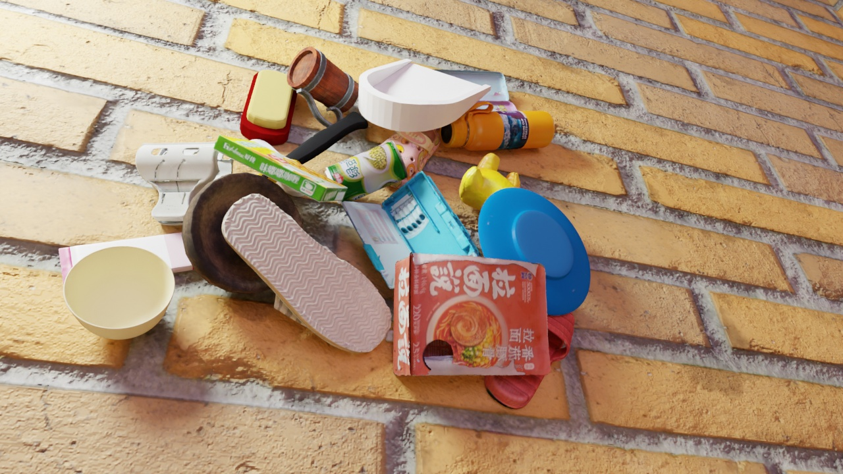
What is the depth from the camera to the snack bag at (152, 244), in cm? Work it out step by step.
Opposite edges: (60, 265), (185, 252)
Physical span across the view ≈ 17.1 cm
Span in the image = √((185 - 60)² + (265 - 252)²) = 126 px
Focal length ≈ 600 px
Depth = focal length × physical span / span in the image = 600 × 17.1 / 126 = 81.4 cm
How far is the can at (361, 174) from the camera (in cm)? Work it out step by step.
Opposite edges: (330, 179), (398, 150)
Physical span across the view ≈ 12.0 cm
Span in the image = √((398 - 330)² + (179 - 150)²) = 74 px
Depth = focal length × physical span / span in the image = 600 × 12.0 / 74 = 97.3 cm
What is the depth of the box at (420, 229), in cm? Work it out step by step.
Opposite edges: (363, 247), (454, 212)
Physical span across the view ≈ 15.2 cm
Span in the image = √((454 - 363)² + (247 - 212)²) = 97 px
Depth = focal length × physical span / span in the image = 600 × 15.2 / 97 = 94.0 cm
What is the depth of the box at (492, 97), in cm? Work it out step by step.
Opposite edges: (439, 70), (517, 110)
Physical span across the view ≈ 18.2 cm
Span in the image = √((517 - 439)² + (110 - 70)²) = 88 px
Depth = focal length × physical span / span in the image = 600 × 18.2 / 88 = 124.1 cm
